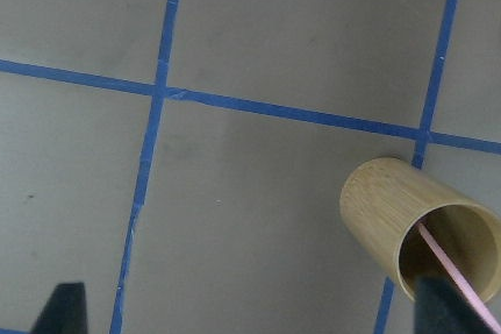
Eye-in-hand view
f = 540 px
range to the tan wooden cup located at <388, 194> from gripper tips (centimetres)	27.3
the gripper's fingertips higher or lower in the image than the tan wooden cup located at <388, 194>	lower
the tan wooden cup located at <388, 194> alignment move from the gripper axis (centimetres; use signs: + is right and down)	(12.3, 4.3)
